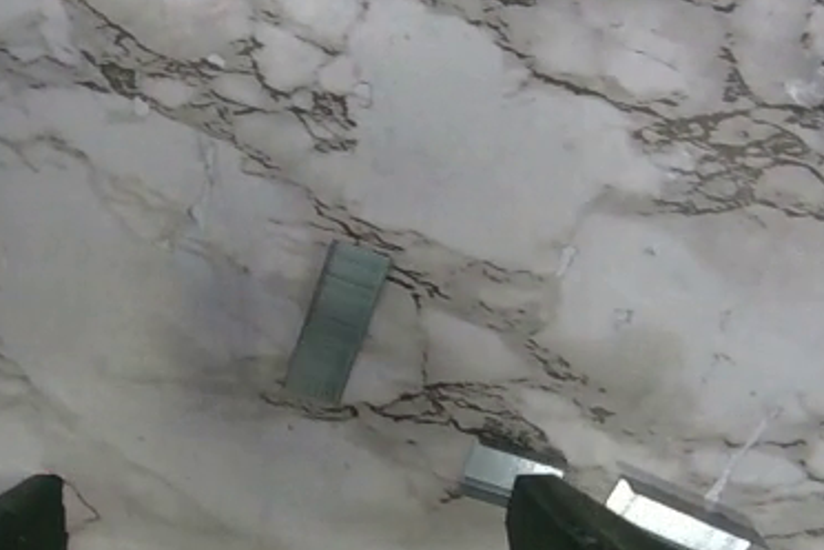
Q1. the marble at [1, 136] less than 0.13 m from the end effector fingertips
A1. Yes

